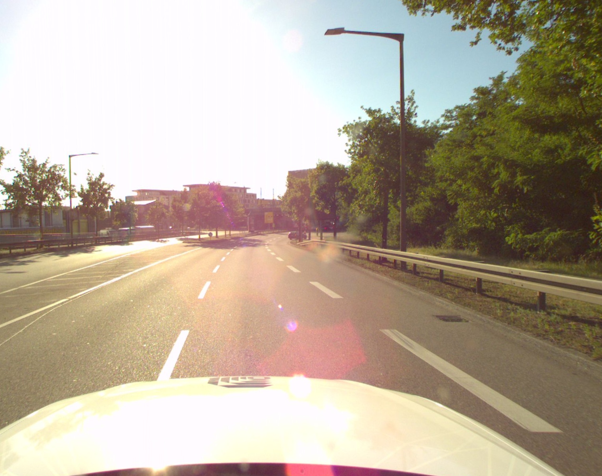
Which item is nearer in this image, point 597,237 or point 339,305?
point 339,305

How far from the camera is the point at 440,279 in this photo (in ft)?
36.9

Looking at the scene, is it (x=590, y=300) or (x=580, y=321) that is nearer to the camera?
(x=590, y=300)

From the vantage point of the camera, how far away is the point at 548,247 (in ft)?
49.6

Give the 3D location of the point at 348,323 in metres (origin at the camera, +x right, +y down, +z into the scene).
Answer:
(0.73, 1.40, 6.61)

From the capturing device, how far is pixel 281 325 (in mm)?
6326

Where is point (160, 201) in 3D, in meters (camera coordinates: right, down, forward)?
(-24.50, -6.25, 62.94)

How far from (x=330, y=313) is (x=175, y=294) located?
416 cm

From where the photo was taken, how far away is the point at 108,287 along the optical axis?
1011 centimetres

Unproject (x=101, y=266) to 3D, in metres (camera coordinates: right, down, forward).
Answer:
(-9.41, 1.32, 16.61)

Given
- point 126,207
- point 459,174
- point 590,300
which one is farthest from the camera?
point 126,207

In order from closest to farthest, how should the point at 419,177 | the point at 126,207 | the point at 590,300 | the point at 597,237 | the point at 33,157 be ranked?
the point at 590,300 < the point at 597,237 < the point at 419,177 < the point at 33,157 < the point at 126,207

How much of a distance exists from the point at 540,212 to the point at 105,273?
1793 cm

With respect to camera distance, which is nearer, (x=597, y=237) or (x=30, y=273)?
(x=30, y=273)

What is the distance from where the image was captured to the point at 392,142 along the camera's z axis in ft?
51.9

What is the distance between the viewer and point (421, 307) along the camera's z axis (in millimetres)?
8363

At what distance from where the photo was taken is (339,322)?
685cm

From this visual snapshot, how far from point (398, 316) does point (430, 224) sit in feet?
70.2

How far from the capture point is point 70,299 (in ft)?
27.4

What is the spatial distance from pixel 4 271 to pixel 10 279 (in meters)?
3.78

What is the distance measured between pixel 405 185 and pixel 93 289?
12.9 m

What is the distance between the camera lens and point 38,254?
23.3 m

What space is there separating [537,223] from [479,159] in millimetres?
3632
